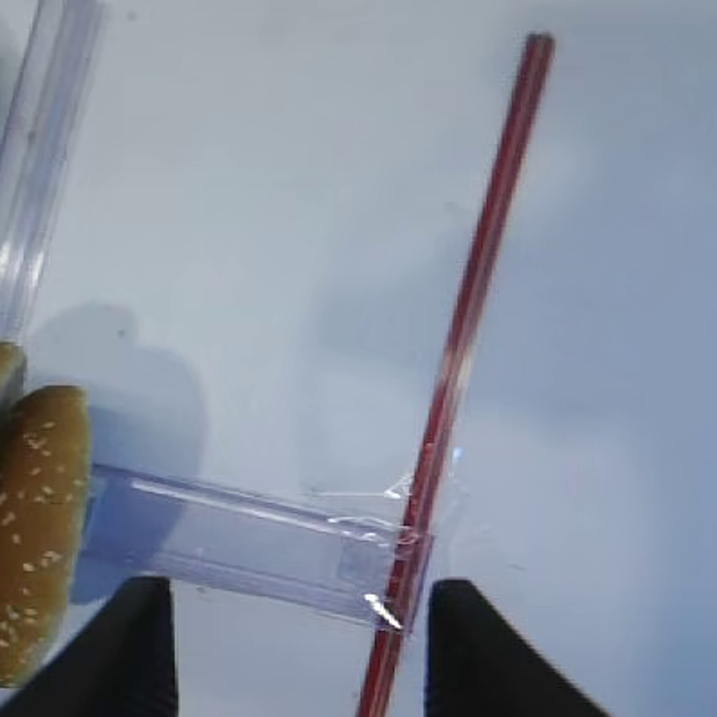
Prompt: How far does the long red strip sit from the gripper fingertips? (in centimeters)
Response: 21.8

